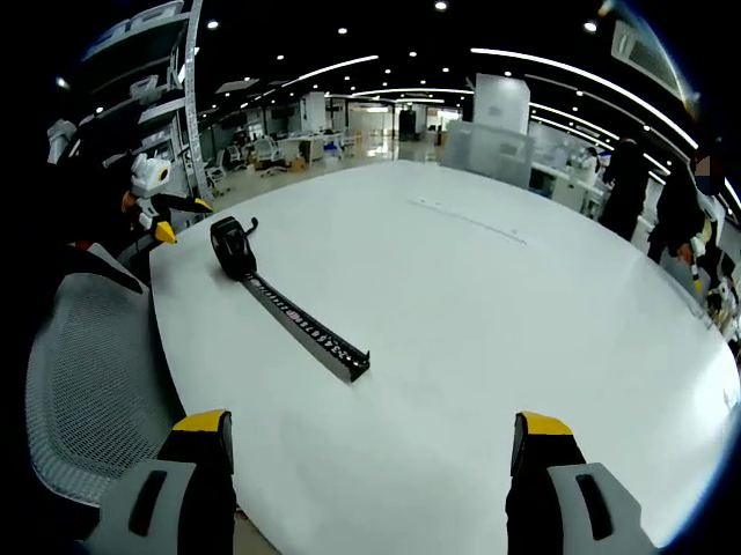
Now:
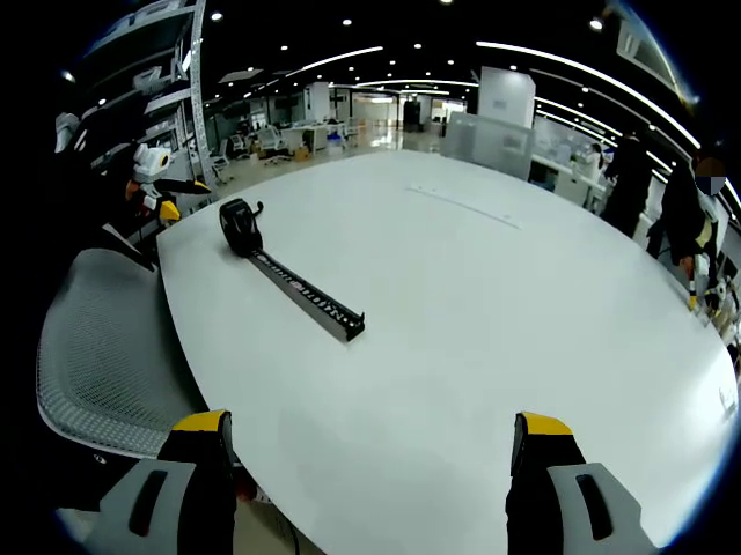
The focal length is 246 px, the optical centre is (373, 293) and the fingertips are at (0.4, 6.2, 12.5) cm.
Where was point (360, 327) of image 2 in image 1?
[365, 366]
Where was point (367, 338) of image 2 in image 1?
[371, 374]
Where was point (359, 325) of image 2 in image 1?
[364, 364]
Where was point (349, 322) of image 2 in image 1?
[352, 360]
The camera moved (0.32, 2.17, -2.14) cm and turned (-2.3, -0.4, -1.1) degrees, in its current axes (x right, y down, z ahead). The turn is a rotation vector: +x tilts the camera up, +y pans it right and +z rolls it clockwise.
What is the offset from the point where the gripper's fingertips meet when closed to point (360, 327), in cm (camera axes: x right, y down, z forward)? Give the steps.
In image 1: (365, 366)
Lens distortion: small
With the camera's turn undone = (365, 366) rotated by (2.3, 0.4, 1.1) degrees = (366, 355)
Parallax in y = 355 - 327 = 28 px
Pixels from centre = 355 - 293 = 62 px
Depth = (focal length * move down - pixels from centre * move ahead) / parallax = (246 * 2.17 - 62 * (-2.14)) / 28 = (533.82 - (-132.68)) / 28 = 666.5 / 28 = 23.8 cm
Right of the camera = (x - centre x) * depth / focal length = (360 - 373) * 23.8 / 246 = -1.3 cm
Down from the camera = (y - centre y) * depth / focal length = (327 - 293) * 23.8 / 246 = 3.3 cm
From the fingertips = (right, down, depth) - fingertips = (-1.3, 3.3, 23.8) - (0.4, 6.2, 12.5) = (-1.7, -2.9, 11.3) cm
Between the fingers? no
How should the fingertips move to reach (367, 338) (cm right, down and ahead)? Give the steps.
In image 1: (371, 374)
Lens distortion: too large to triangulate
Estimated depth ≈ 24.7 cm
Right of the camera = (x - centre x) * depth / focal length = (367 - 373) * 24.7 / 246 = -0.6 cm
Down from the camera = (y - centre y) * depth / focal length = (338 - 293) * 24.7 / 246 = 4.5 cm
From the fingertips = (right, down, depth) - fingertips = (-0.6, 4.5, 24.7) - (0.4, 6.2, 12.5) = (-1.0, -1.7, 12.2) cm
Between the fingers? no
